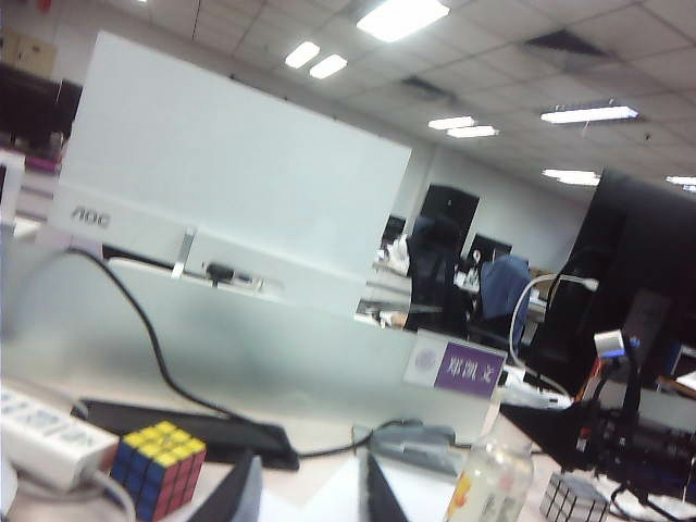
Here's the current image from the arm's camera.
> Moving from the power strip at column 49, row 445 to the bottle at column 494, row 483, does the horizontal pixel coordinate increase?
yes
> Suppose a gust pushed the colored puzzle cube at column 158, row 462 leftward in the camera's view. Would that bring it nearer to the bottle at column 494, row 483 side to side?
no
> Suppose the power strip at column 49, row 445 got nudged directly toward the colored puzzle cube at column 158, row 462. Would it move to the right or left in the image?
right
